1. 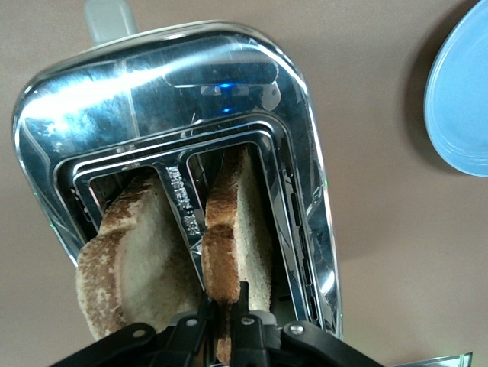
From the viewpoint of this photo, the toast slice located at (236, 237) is 0.15 m away.
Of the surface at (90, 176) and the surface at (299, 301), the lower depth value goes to the surface at (90, 176).
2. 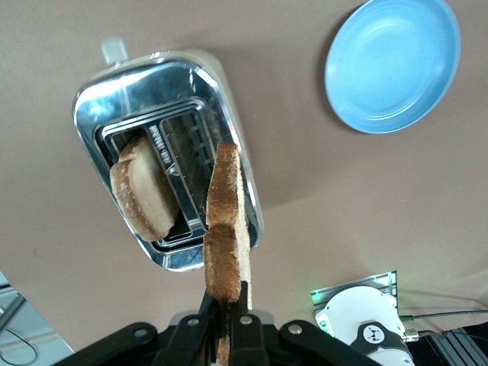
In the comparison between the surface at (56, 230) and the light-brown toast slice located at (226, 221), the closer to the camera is the light-brown toast slice located at (226, 221).
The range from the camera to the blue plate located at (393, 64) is 0.45 m.
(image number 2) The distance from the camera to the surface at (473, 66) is 0.47 m.
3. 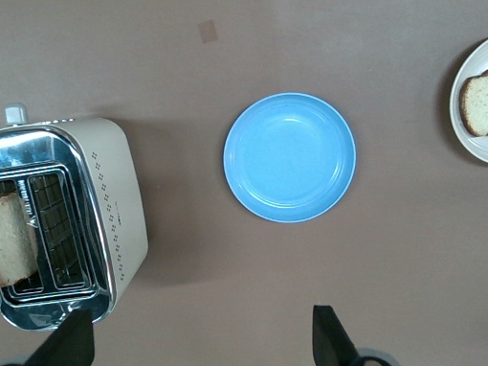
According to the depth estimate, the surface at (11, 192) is 0.42 m from the camera.
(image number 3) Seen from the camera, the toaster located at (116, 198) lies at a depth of 0.48 m.
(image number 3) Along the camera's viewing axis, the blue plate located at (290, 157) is 0.58 m out.
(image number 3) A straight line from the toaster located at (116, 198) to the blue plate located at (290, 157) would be 0.27 m long.
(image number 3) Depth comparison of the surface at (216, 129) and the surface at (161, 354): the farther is the surface at (161, 354).
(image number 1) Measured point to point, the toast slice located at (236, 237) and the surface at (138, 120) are 0.07 m apart.
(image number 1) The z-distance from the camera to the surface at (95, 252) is 0.13 m.
